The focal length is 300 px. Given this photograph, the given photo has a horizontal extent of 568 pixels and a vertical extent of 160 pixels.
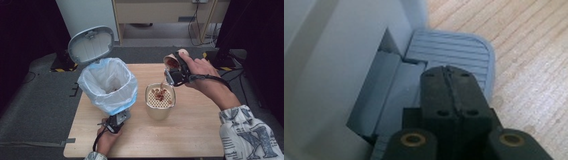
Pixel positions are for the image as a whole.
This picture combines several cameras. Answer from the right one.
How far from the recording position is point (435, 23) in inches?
6.14

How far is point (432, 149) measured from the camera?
0.068 meters

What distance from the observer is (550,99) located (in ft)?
0.412

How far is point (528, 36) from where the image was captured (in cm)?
14.1

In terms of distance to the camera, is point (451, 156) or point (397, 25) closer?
point (451, 156)

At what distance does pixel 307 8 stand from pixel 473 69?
7.7cm

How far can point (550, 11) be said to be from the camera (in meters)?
0.143

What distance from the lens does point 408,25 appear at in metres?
0.134

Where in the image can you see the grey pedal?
[453,52]

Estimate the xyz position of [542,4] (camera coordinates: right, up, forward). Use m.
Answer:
(0.056, 0.037, 0.146)

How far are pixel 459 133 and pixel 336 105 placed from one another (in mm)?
41

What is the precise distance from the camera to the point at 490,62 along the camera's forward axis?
0.424 ft

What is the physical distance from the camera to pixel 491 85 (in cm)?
12.8

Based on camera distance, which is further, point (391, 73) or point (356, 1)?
point (391, 73)

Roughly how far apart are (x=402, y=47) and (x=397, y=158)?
7.6 centimetres

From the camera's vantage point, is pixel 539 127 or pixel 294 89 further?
pixel 539 127

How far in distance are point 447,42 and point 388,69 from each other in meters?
0.029

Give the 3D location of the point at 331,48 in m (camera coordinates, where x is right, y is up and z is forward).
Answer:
(-0.027, 0.009, 0.085)
